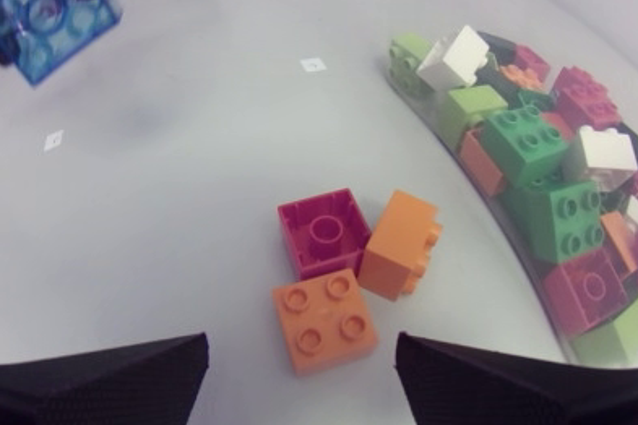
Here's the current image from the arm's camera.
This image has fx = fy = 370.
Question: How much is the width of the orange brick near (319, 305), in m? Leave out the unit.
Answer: 0.031

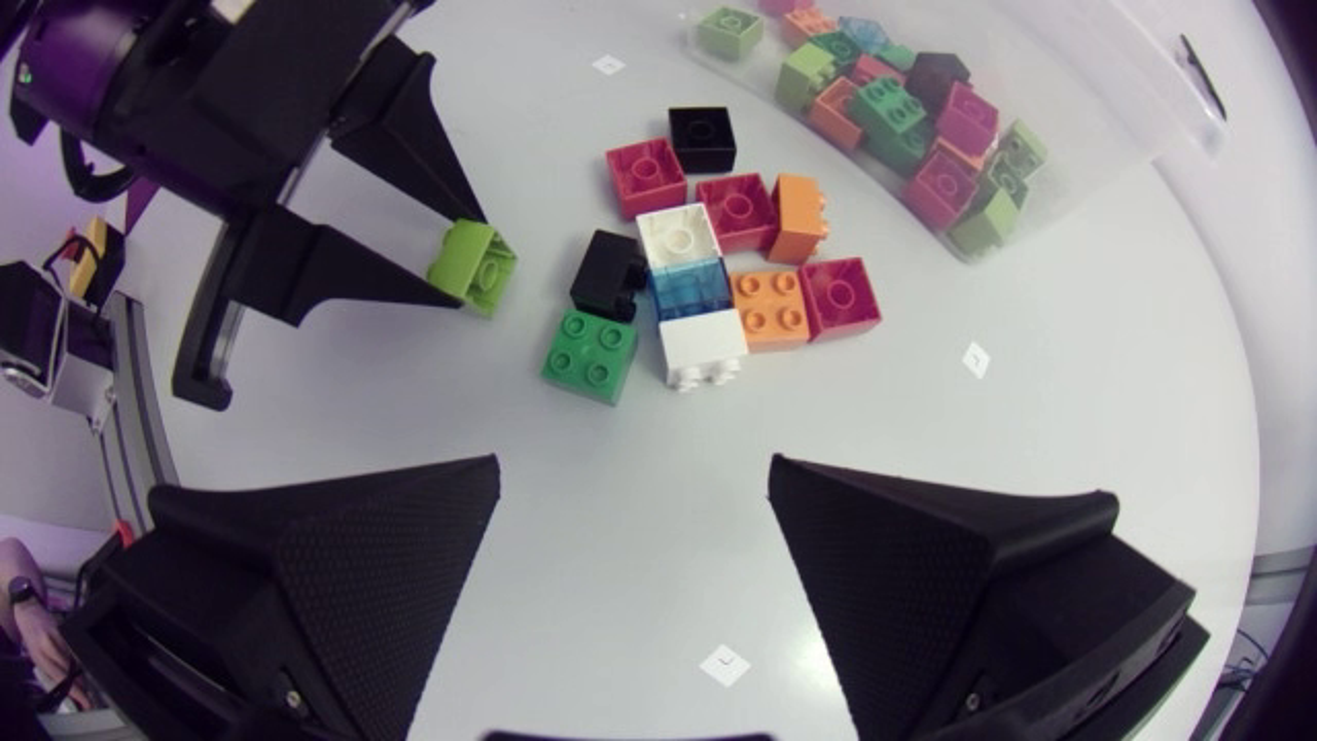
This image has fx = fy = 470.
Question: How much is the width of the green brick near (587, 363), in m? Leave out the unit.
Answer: 0.033

